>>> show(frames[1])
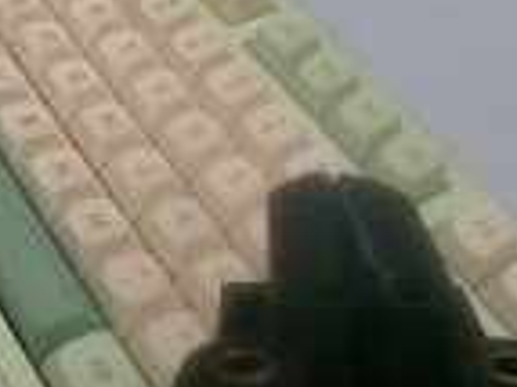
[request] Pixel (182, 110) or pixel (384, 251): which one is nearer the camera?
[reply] pixel (384, 251)
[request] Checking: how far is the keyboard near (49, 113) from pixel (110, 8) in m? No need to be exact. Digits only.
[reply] 0.05
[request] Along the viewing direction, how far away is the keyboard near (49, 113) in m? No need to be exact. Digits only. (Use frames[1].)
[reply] 0.21
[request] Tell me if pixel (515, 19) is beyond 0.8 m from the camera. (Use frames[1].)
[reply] No.
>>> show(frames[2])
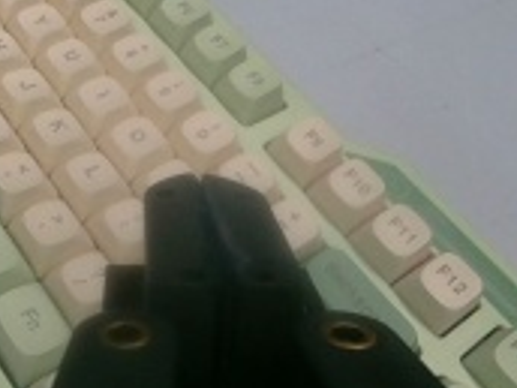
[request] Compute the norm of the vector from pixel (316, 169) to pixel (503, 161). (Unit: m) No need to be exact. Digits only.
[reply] 0.13
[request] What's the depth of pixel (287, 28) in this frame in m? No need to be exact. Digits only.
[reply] 0.31
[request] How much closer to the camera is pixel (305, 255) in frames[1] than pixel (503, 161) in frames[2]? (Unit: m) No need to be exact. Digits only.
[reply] 0.20
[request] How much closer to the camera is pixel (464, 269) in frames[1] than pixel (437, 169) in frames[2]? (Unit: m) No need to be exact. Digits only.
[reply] 0.08
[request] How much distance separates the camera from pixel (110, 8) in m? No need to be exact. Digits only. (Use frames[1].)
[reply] 0.24
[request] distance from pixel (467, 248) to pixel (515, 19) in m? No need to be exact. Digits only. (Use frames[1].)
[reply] 0.18
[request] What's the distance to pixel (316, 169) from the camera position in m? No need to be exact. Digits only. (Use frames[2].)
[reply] 0.20
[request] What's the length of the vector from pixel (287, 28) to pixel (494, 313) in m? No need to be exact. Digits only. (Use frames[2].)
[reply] 0.16
